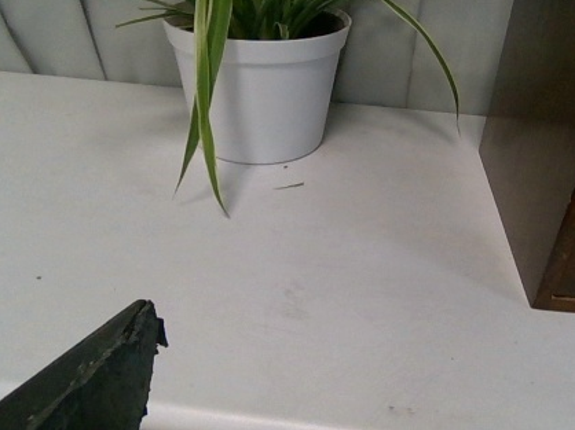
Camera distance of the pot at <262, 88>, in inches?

20.1 inches, roughly.

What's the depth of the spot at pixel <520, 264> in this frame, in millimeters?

The spot at pixel <520, 264> sits about 426 millimeters away.

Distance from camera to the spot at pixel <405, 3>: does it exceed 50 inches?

No

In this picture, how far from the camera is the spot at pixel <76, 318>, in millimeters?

It's roughly 392 millimeters from the lens.

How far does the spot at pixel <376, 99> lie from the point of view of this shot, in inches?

27.8 inches from the camera.

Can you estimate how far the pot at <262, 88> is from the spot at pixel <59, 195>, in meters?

That's roughly 0.215 meters.

